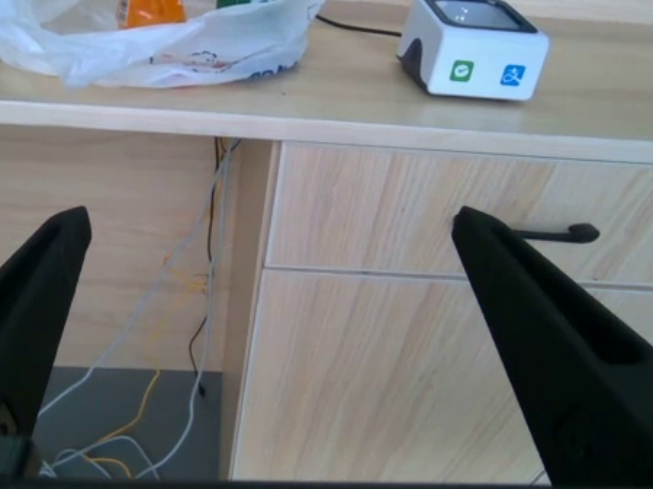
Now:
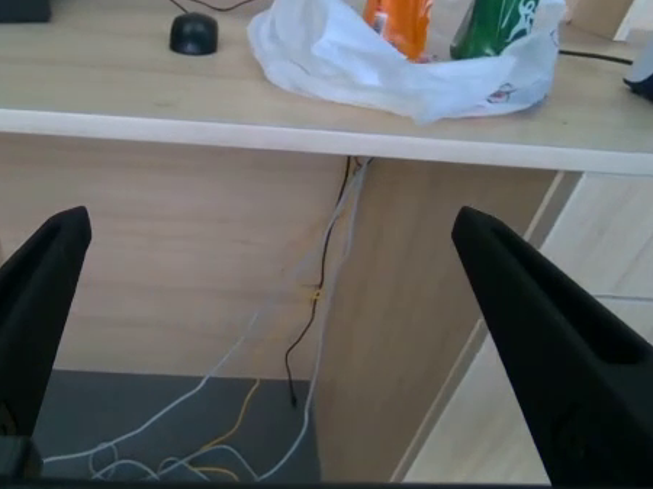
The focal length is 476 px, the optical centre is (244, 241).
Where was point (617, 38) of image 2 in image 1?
hidden
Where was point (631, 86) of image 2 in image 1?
[400, 61]
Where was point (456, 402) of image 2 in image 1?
[252, 384]
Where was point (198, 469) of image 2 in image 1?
[93, 460]
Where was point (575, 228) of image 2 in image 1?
[297, 200]
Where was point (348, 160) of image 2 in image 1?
[215, 146]
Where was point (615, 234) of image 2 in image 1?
[343, 206]
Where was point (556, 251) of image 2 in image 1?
[288, 225]
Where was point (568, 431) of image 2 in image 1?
on the gripper
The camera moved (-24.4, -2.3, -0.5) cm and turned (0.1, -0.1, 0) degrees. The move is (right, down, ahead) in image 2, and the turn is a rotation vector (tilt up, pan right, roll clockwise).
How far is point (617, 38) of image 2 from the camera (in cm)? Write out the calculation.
Same point in image 1: hidden, so can't triangulate
Depth: about 69.2 cm
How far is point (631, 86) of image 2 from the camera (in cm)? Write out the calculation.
Same point in image 1: (400, 61)
Lens distortion: small
Corrected for the turn = (400, 61) rotated by (-0.1, 0.1, 0) degrees = (401, 62)
Parallax in x = 401 - 631 = -230 px
Pixels from centre = 401 - 244 = 157 px
Depth = (focal length * move right - pixels from centre * move ahead) / parallax = (476 * (-24.4) - 157 * (-0.5)) / (-230) = (-11614.4 - (-78.5)) / (-230) = -11535.9 / (-230) = 50.2 cm
